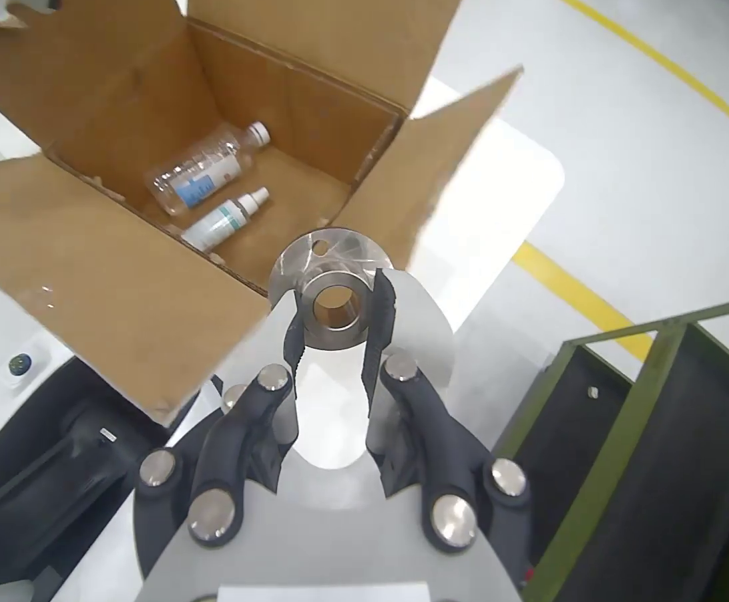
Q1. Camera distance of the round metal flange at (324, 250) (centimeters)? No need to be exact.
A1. approximately 14 cm

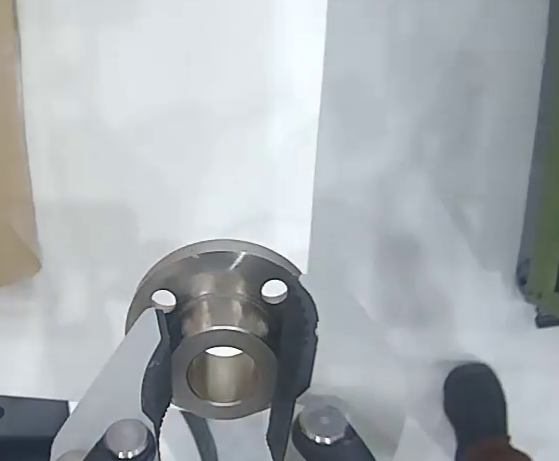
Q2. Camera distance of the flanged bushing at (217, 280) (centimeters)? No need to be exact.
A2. approximately 12 cm

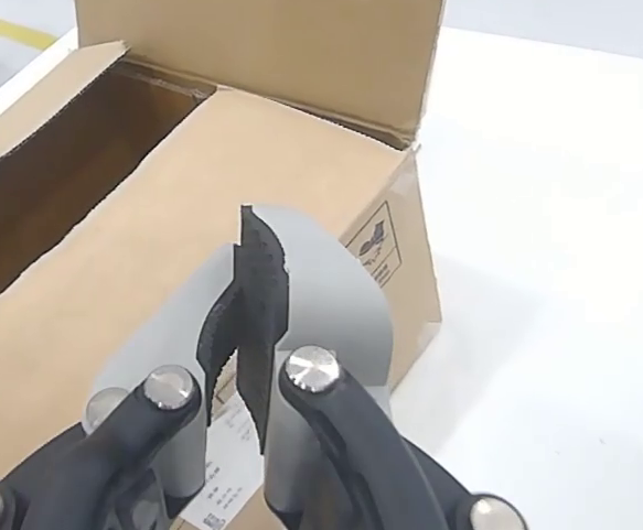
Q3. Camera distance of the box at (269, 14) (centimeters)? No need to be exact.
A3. approximately 27 cm

